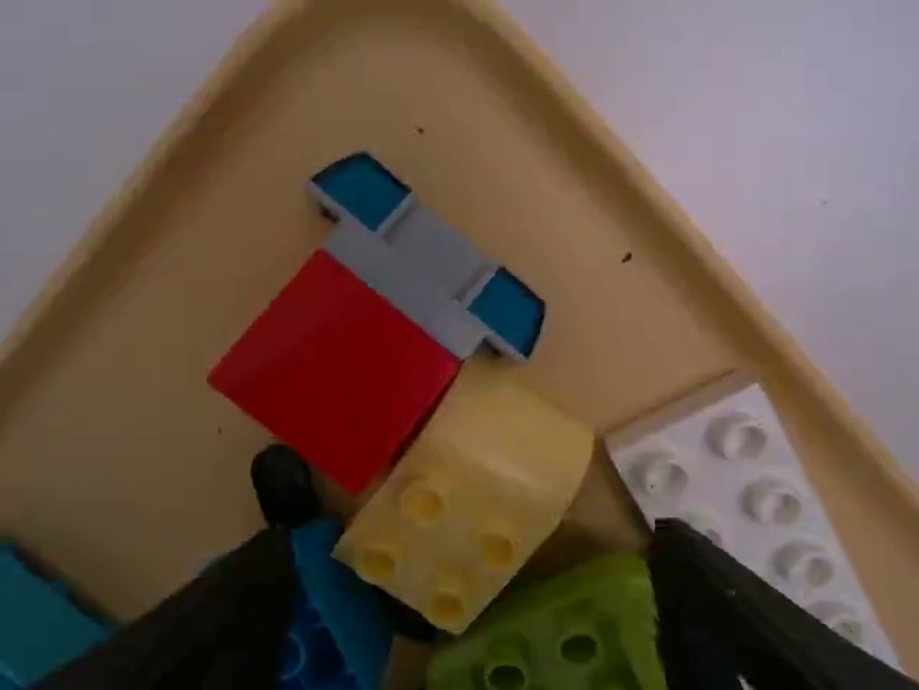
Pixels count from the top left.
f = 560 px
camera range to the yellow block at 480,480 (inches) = 4.1
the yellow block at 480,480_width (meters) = 0.032
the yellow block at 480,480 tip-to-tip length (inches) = 1.9
